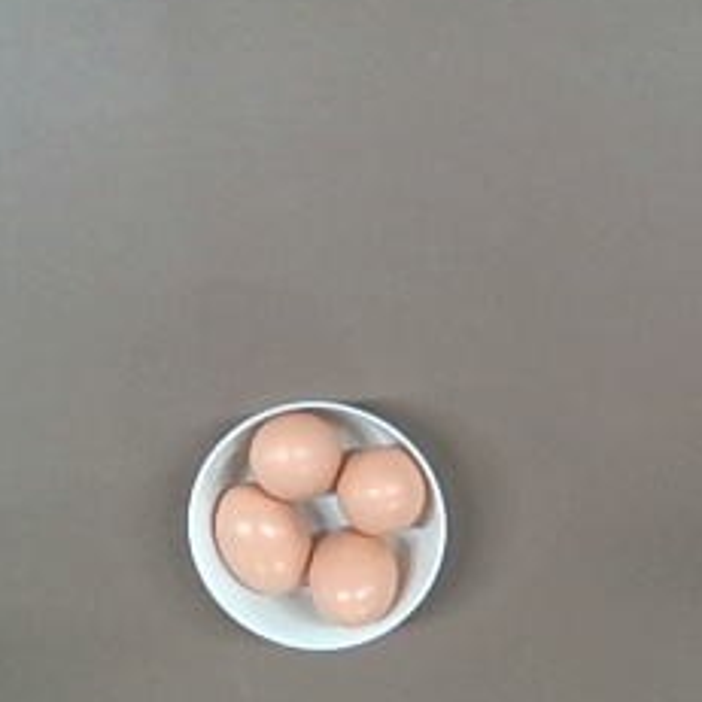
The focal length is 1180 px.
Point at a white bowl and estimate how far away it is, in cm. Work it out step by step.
Pixel: (284, 618)
Edges: (189, 525), (445, 525)
Size in pixels = 445 - 189 = 256 px
True size ≈ 12.0 cm
Distance = focal length * true size / size in pixels = 1180 * 12.0 / 256 = 55.3 cm
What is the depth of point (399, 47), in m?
0.550
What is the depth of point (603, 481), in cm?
58.4
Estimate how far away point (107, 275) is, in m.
0.570
